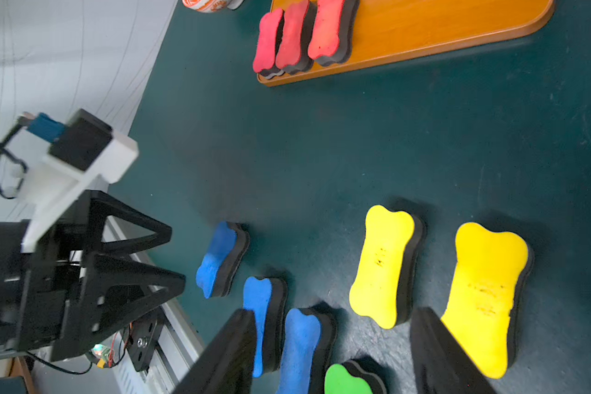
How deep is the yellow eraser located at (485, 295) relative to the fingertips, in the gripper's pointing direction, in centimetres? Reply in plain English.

The gripper's remaining advance to be level with the yellow eraser located at (485, 295) is 6.0 centimetres.

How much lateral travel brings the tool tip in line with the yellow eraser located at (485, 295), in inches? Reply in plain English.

Lining my fingers up with the yellow eraser located at (485, 295) takes a sideways move of 3.4 inches to the right.

